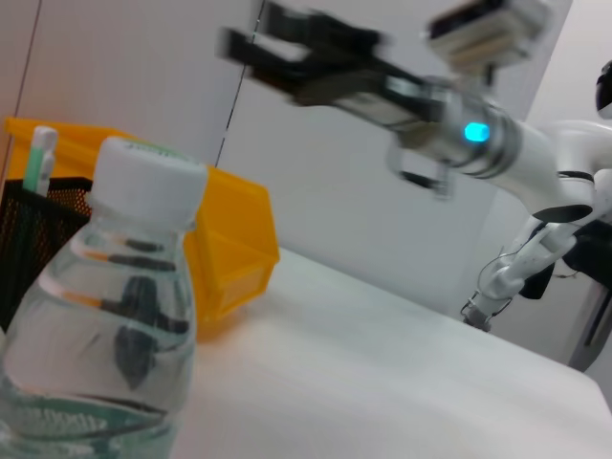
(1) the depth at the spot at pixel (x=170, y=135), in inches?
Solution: 29.1
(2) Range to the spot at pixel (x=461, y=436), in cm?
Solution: 46.5
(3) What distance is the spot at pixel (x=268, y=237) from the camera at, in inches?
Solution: 21.5
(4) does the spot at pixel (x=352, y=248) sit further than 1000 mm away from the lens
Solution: no
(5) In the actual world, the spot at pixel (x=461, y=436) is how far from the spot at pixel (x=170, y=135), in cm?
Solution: 49.1
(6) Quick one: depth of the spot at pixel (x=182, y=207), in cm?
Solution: 16.4
